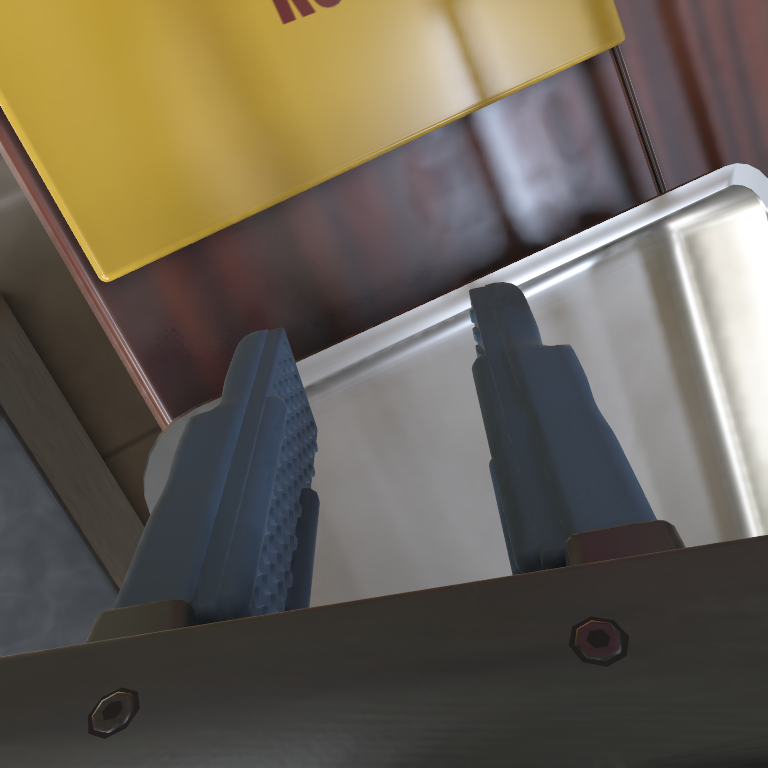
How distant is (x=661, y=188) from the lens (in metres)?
0.300

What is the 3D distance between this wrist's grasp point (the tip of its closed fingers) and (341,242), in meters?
0.104

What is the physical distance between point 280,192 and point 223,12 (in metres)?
0.056

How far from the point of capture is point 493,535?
0.276m

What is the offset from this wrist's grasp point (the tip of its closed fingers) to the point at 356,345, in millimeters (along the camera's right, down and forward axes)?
(-9, -7, 50)

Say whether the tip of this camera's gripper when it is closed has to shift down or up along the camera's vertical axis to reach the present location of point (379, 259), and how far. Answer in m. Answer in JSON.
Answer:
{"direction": "up", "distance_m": 0.040}

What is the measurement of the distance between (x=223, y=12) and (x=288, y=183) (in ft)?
0.177

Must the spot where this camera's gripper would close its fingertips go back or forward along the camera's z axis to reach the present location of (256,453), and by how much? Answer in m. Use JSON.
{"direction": "back", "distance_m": 0.042}

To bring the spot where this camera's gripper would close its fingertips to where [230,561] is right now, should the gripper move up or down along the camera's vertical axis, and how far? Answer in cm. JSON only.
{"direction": "down", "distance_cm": 2.8}

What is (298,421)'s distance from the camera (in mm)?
144

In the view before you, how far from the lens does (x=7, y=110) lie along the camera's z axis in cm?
19.7

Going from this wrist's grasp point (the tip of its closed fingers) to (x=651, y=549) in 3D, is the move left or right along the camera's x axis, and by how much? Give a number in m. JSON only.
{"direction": "right", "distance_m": 0.028}

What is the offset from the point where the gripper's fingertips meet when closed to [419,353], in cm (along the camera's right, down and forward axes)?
(1.2, -0.7, 10.3)

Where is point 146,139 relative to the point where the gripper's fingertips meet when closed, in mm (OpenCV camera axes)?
(-72, -69, 57)

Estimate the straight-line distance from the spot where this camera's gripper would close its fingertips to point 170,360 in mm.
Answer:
101

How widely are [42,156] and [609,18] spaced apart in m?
0.213

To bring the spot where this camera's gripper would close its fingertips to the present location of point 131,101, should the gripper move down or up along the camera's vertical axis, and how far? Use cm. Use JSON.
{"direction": "up", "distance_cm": 7.9}

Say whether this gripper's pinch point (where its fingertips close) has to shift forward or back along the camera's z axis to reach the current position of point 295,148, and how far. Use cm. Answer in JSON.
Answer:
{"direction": "forward", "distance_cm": 7.5}

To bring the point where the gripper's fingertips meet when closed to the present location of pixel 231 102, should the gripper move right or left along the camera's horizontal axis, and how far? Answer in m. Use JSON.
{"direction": "left", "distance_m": 0.049}

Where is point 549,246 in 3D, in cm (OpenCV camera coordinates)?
(5.4, -4.4, 22.7)
